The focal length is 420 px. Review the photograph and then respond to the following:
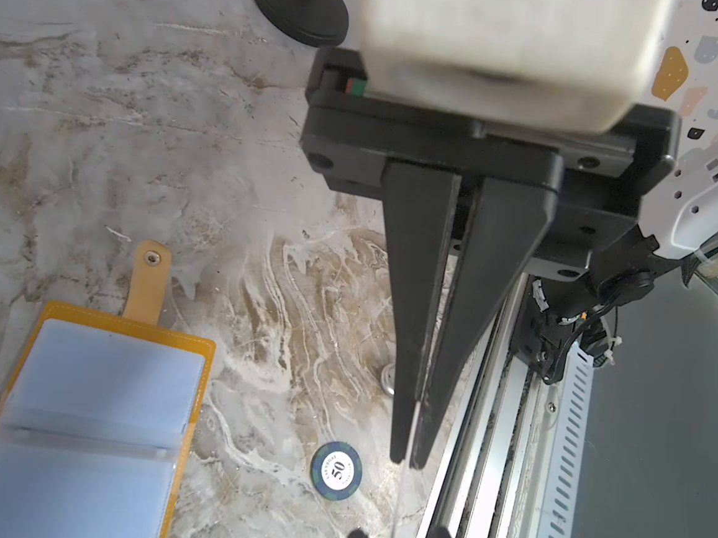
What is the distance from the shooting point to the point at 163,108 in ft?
1.317

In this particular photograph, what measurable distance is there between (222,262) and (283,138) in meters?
0.151

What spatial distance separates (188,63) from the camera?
438mm

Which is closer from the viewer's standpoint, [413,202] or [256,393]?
[413,202]

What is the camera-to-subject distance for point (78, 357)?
0.908 feet

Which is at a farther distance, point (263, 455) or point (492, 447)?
point (492, 447)

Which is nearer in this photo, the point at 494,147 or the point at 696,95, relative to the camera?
the point at 494,147

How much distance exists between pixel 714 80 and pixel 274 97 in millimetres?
590

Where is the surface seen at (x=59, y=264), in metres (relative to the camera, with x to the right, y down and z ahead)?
(-0.202, -0.001, 0.309)

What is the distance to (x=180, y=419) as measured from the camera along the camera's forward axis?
0.281m

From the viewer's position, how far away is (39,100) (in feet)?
1.184

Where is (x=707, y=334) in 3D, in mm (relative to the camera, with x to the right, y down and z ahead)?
(560, 98, 618)

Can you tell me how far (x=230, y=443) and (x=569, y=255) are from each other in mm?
250

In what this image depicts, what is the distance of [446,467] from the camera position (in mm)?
349

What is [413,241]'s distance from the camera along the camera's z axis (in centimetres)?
11.5

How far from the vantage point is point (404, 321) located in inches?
4.58

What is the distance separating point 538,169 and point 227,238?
0.984 feet

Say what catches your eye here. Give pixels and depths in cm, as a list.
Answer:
- mustard-yellow card holder (55,462): 24.6 cm
